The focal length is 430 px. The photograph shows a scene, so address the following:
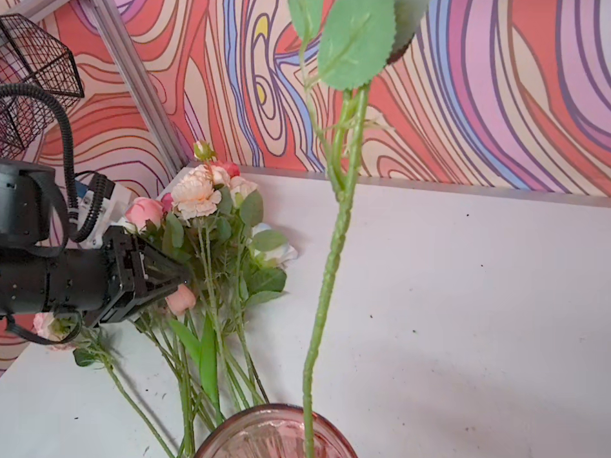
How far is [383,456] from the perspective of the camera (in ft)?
1.39

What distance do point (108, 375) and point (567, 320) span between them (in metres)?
0.54

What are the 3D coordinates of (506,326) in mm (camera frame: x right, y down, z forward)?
(199, 95, 493)

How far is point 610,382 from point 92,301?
0.47m

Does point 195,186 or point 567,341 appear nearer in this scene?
point 567,341

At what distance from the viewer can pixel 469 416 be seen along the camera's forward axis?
17.15 inches

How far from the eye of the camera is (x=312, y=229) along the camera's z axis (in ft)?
2.18

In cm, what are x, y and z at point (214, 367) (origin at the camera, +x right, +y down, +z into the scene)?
(-10.8, 15.0, 48.6)

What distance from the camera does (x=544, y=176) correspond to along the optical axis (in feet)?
2.05

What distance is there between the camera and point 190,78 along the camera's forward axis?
0.79 m

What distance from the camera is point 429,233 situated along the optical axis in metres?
0.61

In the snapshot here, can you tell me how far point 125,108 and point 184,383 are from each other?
1.839 feet

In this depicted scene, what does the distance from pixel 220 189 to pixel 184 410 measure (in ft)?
0.97

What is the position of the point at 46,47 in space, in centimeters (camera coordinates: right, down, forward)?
(-42.2, -27.8, 64.3)

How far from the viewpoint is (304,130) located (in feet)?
2.46

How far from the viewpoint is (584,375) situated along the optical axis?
17.46 inches

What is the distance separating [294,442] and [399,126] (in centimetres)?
51.5

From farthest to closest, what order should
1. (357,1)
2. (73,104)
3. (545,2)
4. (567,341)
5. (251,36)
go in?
1. (73,104)
2. (251,36)
3. (545,2)
4. (567,341)
5. (357,1)

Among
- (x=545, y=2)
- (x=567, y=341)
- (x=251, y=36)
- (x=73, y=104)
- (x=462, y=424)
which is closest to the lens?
(x=462, y=424)

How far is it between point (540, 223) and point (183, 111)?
632mm

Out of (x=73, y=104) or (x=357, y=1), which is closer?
(x=357, y=1)

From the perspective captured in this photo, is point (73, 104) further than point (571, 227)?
Yes

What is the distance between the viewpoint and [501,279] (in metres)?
0.53
